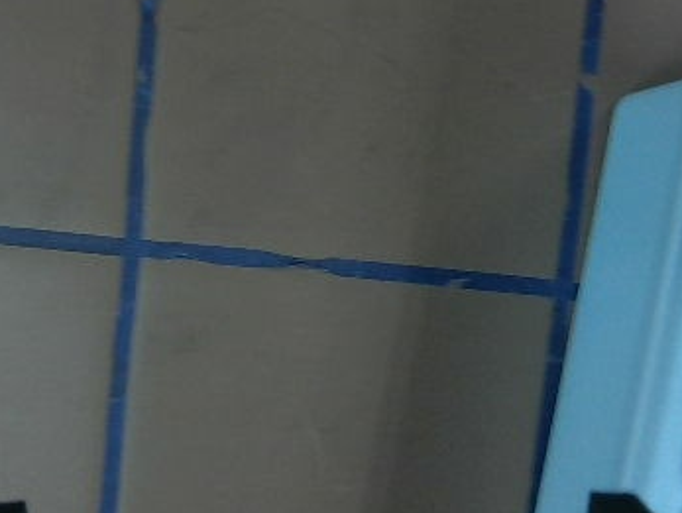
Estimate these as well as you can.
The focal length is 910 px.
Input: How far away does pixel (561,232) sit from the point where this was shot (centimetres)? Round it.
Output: 52 cm
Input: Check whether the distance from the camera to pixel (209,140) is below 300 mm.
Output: no
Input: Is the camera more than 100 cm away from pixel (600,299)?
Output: no
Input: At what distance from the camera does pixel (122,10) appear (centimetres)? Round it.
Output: 46 cm
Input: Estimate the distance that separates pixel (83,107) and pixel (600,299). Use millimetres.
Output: 284 mm
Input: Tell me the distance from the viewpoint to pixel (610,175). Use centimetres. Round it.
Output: 49 cm
